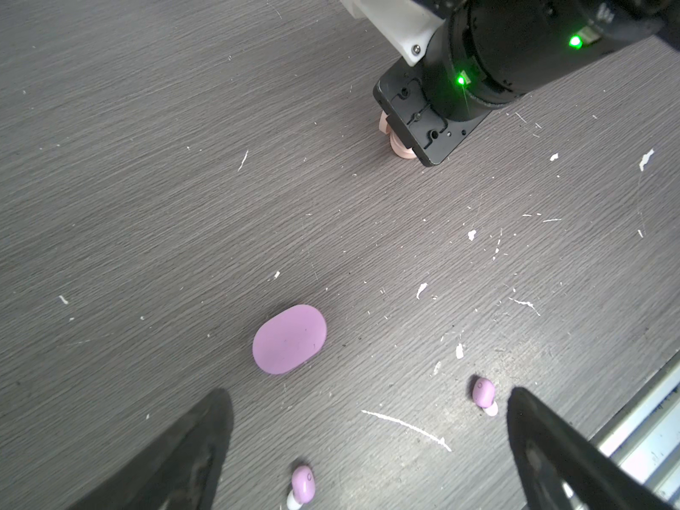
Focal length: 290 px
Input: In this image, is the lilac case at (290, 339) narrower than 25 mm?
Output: No.
